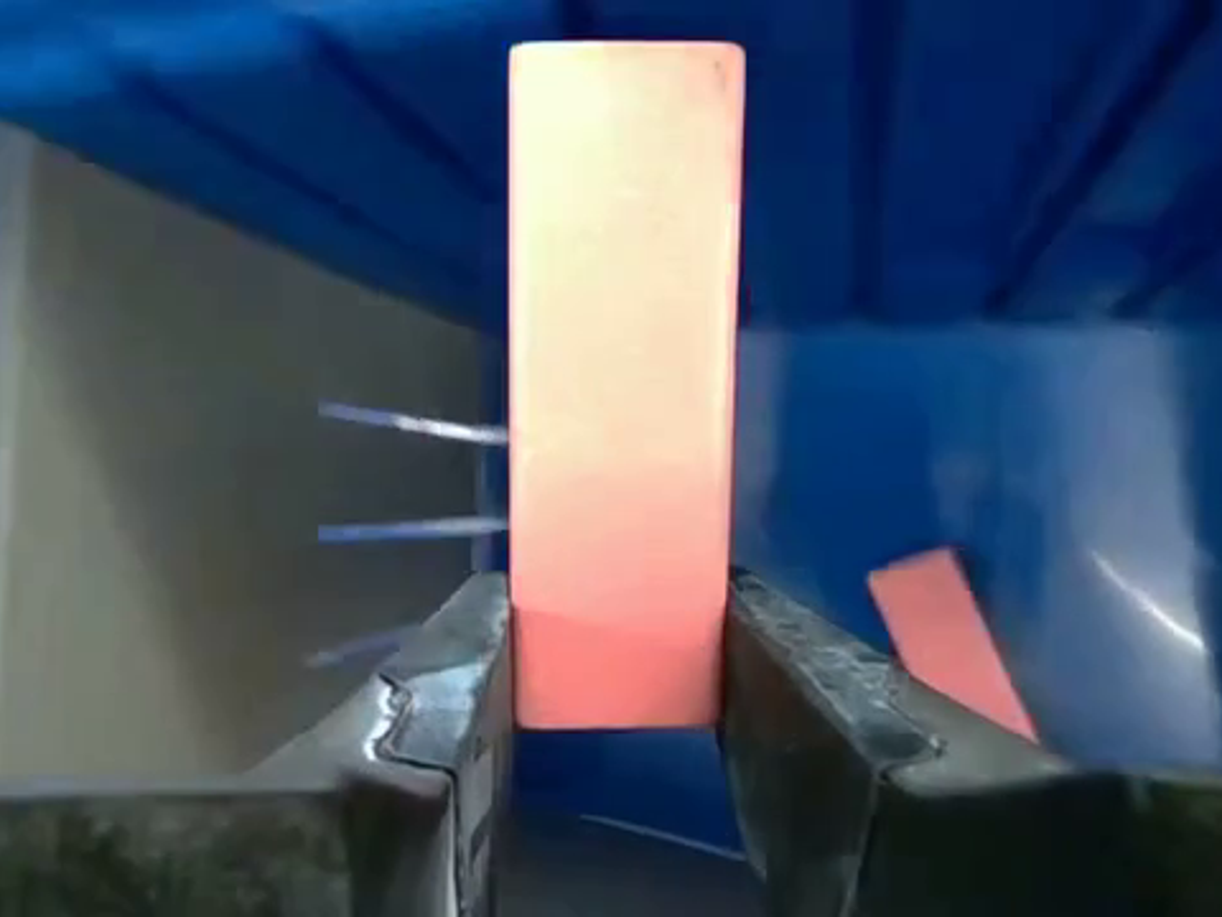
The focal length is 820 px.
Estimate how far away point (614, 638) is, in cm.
8.9
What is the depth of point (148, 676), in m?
0.166
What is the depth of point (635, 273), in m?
0.085
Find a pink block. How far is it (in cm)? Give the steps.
Location: (627, 332)
Edges: (507, 385), (734, 385)
Apparent size = 734 - 507 = 227 px
Actual size ≈ 2.4 cm
Distance = focal length * actual size / apparent size = 820 * 2.4 / 227 = 8.7 cm
